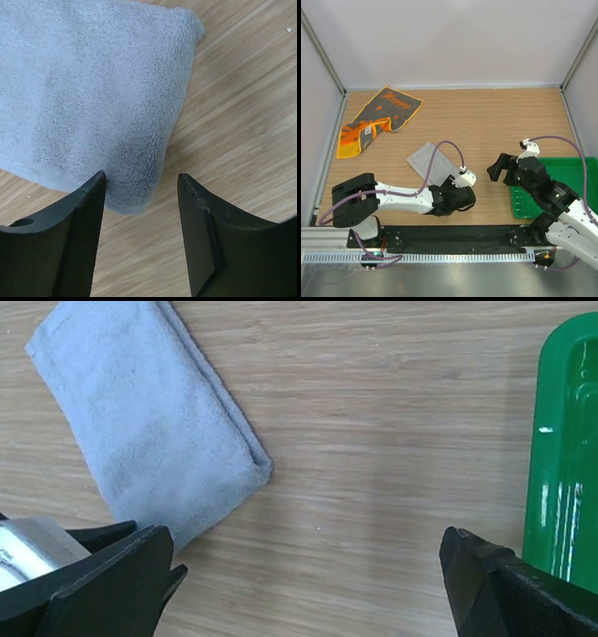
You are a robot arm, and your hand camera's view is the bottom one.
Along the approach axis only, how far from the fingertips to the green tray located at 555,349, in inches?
3.4 in
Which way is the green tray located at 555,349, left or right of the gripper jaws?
right
